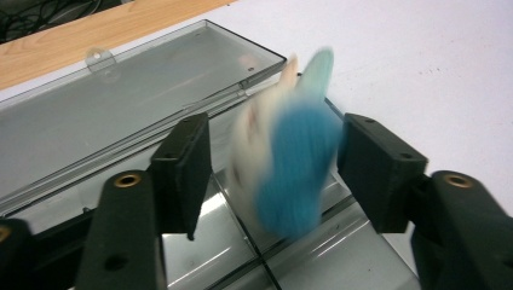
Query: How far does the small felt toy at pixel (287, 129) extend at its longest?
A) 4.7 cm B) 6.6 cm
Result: B
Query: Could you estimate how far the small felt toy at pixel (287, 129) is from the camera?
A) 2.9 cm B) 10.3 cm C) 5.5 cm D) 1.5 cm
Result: B
